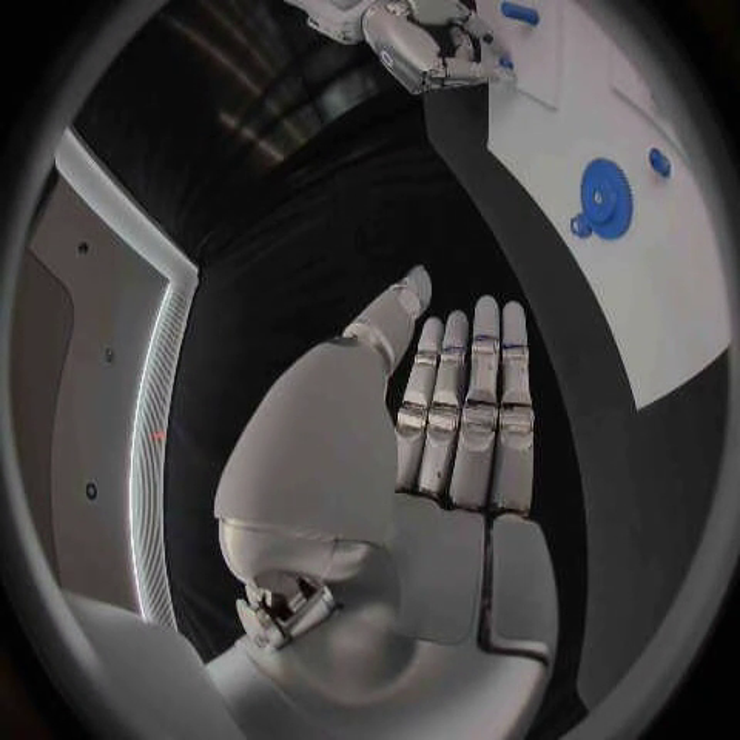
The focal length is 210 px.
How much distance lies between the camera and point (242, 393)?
0.852 meters

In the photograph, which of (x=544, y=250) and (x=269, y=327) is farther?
(x=269, y=327)

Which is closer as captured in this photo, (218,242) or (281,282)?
(281,282)

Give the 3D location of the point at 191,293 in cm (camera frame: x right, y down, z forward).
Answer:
(-143.2, -48.6, 124.9)

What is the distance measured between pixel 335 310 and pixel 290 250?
1.542 feet

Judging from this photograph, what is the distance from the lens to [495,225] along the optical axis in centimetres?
36.6

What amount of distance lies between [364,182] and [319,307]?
0.647m

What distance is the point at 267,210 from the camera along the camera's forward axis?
124.0cm

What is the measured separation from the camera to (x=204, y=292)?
1212mm

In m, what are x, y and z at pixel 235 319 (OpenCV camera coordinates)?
(-0.762, -0.224, 0.998)

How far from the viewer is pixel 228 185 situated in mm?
996

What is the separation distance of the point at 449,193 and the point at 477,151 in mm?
576

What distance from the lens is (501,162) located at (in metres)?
0.259

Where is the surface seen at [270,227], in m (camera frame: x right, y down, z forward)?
(-0.654, -0.726, 1.123)

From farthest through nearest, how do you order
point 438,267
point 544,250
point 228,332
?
point 228,332
point 438,267
point 544,250

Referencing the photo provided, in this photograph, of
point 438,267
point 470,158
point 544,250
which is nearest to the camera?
point 544,250

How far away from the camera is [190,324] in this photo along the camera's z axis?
1176 millimetres

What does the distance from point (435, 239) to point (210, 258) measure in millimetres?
1712

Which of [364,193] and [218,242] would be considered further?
[218,242]

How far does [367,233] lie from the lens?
869 mm

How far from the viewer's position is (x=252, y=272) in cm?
106.0

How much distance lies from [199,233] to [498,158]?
6.268 ft

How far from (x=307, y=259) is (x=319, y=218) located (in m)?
0.235
